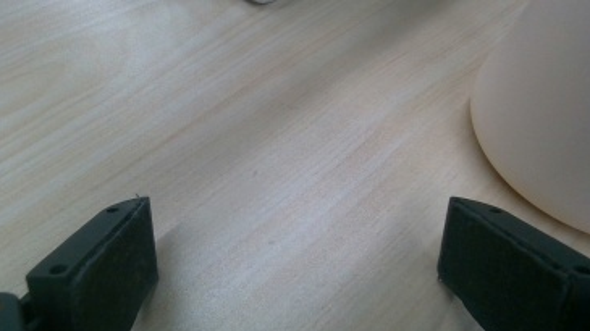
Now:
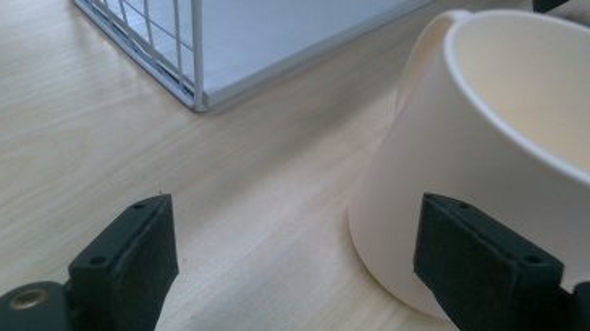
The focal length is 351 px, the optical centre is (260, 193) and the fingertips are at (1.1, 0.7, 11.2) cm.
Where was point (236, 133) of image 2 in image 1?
[308, 25]
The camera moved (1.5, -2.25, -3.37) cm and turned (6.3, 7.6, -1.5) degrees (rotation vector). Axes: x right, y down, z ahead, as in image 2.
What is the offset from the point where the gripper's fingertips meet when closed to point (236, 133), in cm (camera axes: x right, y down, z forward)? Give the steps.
In image 1: (308, 25)
Lens distortion: small
Corrected for the turn = (308, 25) rotated by (-6.3, -7.6, 1.5) degrees = (264, 72)
Disparity in y = 72 − 133 = -61 px
Pixels from centre = 72 − 193 = -121 px
Depth = (focal length × move down − pixels from centre × move ahead) / disparity = (351 × (-2.25) − (-121) × (-3.37)) / (-61) = (-789.75 − 407.77) / (-61) = -1197.52 / (-61) = 19.6 cm
Right of the camera = (x − centre x) × depth / focal length = (236 − 260) × 19.6 / 351 = -1.3 cm
Down from the camera = (y − centre y) × depth / focal length = (133 − 193) × 19.6 / 351 = -3.4 cm
From the fingertips = (right, down, depth) − fingertips = (-1.3, -3.4, 19.6) − (1.1, 0.7, 11.2) = (-2.4, -4.1, 8.4) cm
Is that point where the fingertips would close? no
